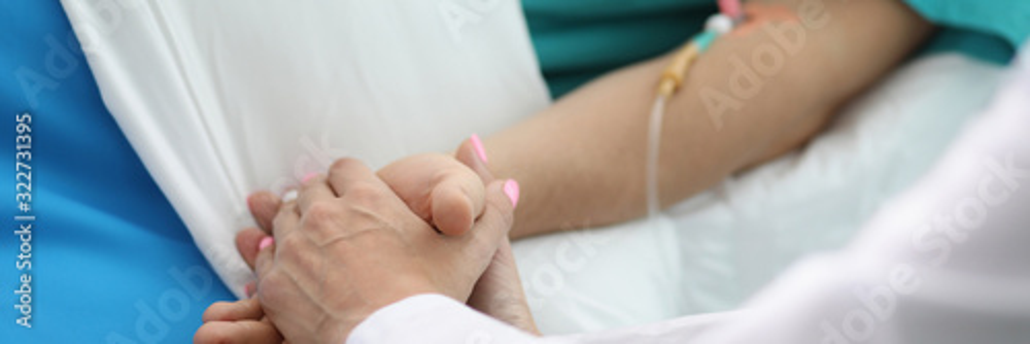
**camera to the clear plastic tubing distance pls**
About 98.5 centimeters from the camera.

